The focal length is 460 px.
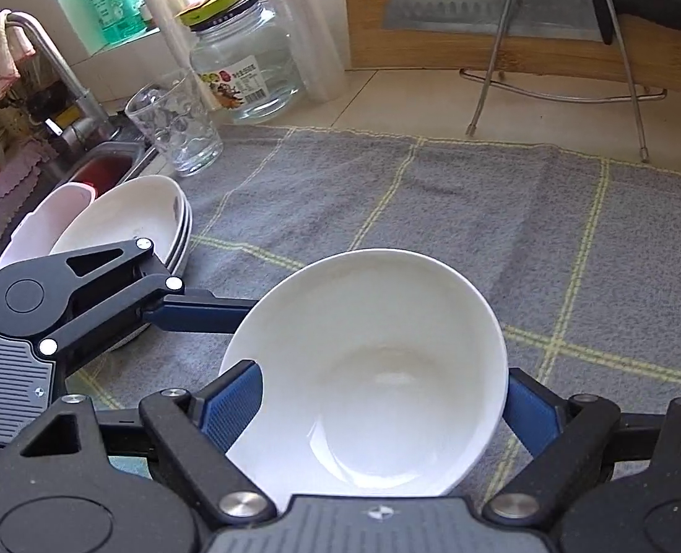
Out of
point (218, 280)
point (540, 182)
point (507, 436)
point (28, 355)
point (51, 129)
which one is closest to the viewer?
point (28, 355)

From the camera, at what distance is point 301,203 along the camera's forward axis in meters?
0.363

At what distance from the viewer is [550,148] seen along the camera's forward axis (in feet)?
1.020

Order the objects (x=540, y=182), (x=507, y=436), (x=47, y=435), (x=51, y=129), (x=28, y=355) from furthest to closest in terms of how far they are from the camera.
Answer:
(x=51, y=129) > (x=540, y=182) > (x=507, y=436) > (x=28, y=355) > (x=47, y=435)

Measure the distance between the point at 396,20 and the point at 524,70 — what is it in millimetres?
113

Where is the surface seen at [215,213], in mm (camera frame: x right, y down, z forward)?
(-113, -55, 403)

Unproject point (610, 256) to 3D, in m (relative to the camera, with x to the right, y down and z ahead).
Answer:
(0.163, -0.011, 0.246)

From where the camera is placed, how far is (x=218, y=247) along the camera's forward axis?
14.65 inches

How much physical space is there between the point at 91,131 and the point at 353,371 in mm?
668

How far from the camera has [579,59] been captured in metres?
0.272

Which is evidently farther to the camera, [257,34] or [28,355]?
[257,34]

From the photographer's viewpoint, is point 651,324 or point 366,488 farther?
point 651,324

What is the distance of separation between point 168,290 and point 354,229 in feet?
0.571

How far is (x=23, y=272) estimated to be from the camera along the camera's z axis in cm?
16.2

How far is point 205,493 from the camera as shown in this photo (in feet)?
0.193

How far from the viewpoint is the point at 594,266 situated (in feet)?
0.806

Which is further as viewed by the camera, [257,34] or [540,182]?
[257,34]

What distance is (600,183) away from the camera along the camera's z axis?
28.2cm

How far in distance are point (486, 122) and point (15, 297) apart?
1.169ft

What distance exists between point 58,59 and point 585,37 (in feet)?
2.279

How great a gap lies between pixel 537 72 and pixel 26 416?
0.367 m

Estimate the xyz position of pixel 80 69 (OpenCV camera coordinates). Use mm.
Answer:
(-540, -412, 763)

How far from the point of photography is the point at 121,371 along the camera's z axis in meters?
0.320
